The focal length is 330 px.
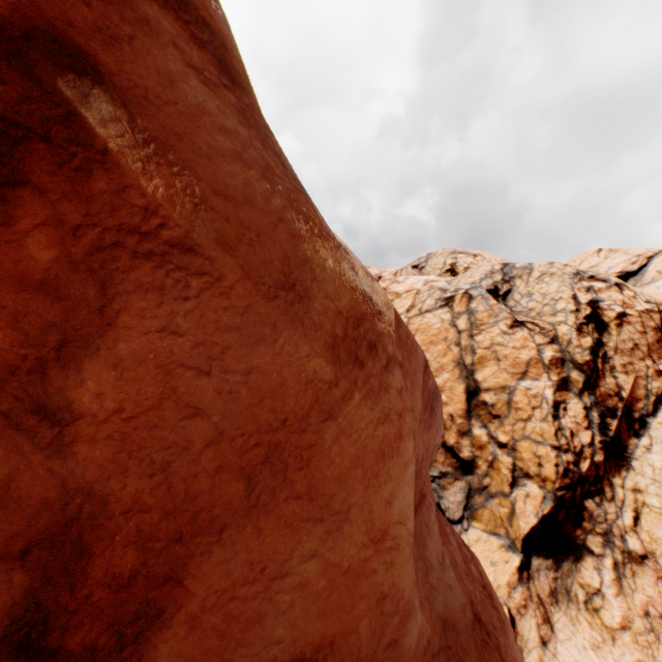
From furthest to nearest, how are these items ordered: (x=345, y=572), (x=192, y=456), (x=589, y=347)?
(x=589, y=347) > (x=345, y=572) > (x=192, y=456)

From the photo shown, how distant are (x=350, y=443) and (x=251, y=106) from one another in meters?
2.72

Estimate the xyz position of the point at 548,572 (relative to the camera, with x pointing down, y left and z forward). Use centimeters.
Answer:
(1218, -1098, 1669)

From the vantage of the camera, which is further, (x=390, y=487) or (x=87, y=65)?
(x=390, y=487)

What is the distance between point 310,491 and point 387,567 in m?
1.07

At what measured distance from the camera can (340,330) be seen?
2457mm

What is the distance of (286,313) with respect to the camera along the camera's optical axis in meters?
2.06

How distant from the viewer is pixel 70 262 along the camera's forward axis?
57.7 inches

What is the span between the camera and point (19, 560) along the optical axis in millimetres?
1479

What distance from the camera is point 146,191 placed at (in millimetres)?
1582

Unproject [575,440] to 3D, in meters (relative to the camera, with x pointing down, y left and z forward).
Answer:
(5.75, -12.89, 17.44)

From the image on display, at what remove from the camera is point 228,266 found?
1820mm

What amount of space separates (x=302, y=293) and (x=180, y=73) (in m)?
1.48

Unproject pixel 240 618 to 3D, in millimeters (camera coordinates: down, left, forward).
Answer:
(1726, 544, 1990)

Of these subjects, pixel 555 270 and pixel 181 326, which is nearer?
pixel 181 326

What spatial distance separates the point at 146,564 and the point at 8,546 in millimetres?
600

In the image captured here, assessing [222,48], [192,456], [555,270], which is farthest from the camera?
[555,270]

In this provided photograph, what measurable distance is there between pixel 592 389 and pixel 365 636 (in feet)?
71.4

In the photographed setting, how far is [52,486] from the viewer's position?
150cm

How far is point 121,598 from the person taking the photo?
171 cm

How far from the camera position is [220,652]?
6.40ft

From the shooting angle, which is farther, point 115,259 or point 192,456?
point 192,456

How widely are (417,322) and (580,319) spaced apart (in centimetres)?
949
